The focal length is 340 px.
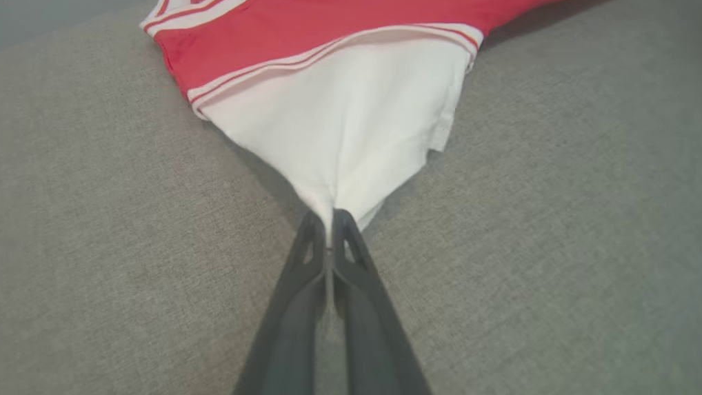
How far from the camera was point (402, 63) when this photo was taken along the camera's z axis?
15.7 centimetres

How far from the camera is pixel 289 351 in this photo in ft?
0.205

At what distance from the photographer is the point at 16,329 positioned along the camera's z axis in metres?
0.119

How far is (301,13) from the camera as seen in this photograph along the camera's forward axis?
20.1 centimetres

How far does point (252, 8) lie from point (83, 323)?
19.2 cm

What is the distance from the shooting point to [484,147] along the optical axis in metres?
0.178

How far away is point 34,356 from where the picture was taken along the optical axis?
0.379 ft

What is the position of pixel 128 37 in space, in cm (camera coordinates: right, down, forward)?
(-14.7, -10.6, 21.0)

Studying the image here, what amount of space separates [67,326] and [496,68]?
0.832 feet

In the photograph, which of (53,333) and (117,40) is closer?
(53,333)

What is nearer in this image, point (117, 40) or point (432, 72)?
point (432, 72)

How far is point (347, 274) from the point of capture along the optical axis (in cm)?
8.0

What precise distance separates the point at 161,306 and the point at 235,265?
0.105ft

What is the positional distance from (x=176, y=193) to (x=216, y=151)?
0.093 ft

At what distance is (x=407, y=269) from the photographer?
0.144 metres

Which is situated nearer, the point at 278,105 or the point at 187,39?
the point at 278,105

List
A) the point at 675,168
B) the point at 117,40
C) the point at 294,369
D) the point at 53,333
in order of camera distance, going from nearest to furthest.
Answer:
the point at 294,369 < the point at 53,333 < the point at 675,168 < the point at 117,40

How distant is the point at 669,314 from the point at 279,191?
0.183 meters

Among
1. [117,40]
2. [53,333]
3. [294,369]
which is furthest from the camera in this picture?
[117,40]

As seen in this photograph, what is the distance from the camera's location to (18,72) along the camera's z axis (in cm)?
19.1

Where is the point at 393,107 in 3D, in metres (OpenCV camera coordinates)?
(0.018, -0.038, 0.143)

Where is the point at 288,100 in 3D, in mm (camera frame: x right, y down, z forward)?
(-28, -44, 151)

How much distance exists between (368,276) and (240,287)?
0.247 feet
